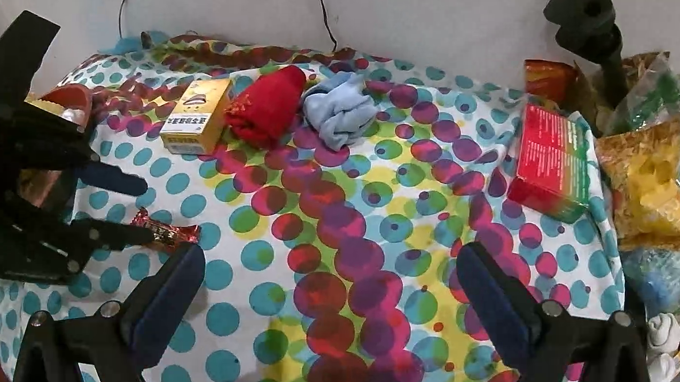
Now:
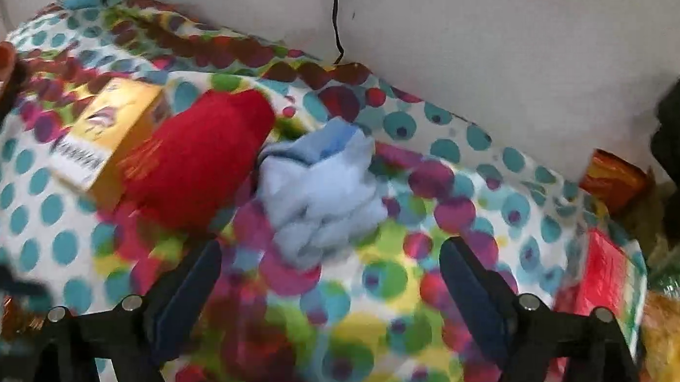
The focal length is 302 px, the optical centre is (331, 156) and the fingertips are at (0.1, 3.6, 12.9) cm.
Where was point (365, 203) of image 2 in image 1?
[365, 102]
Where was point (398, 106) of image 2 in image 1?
[377, 66]
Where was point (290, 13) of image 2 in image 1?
[295, 26]
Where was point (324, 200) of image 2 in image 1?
[342, 101]
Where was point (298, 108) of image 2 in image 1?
[317, 73]
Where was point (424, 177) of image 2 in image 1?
[398, 94]
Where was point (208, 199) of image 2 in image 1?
[279, 124]
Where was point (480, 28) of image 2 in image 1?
[414, 7]
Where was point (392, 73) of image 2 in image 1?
[369, 47]
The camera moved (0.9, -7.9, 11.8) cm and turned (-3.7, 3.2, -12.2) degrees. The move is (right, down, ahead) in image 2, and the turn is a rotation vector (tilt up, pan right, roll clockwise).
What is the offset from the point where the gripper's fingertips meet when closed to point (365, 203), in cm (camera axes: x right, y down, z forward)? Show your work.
Match in image 1: (365, 102)
Lens distortion: small
Without the rotation = (365, 102) rotated by (3.7, -3.2, 12.2) degrees = (361, 89)
Disparity in y = 89 − 203 = -114 px
Pixels from centre = 89 − 156 = -67 px
Depth = (focal length × move down − pixels from centre × move ahead) / disparity = (302 × (-7.9) − (-67) × 11.8) / (-114) = (-2385.8 − (-790.6)) / (-114) = -1595.2 / (-114) = 14.0 cm
Right of the camera = (x − centre x) × depth / focal length = (365 − 331) × 14.0 / 302 = 1.6 cm
Down from the camera = (y − centre y) × depth / focal length = (203 − 156) × 14.0 / 302 = 2.2 cm
From the fingertips = (right, down, depth) − fingertips = (1.6, 2.2, 14.0) − (0.1, 3.6, 12.9) = (1.5, -1.4, 1.1) cm
Between the fingers? maybe
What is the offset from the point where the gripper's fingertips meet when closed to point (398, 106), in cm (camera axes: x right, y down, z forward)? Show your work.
Match in image 1: (377, 66)
Lens distortion: too large to triangulate
Estimated depth ≈ 21.9 cm
Right of the camera ≈ 5.0 cm
Down from the camera ≈ -3.8 cm
From the fingertips = (right, down, depth) − fingertips = (5.0, -3.8, 21.9) − (0.1, 3.6, 12.9) = (4.9, -7.4, 9.0) cm
Between the fingers? no
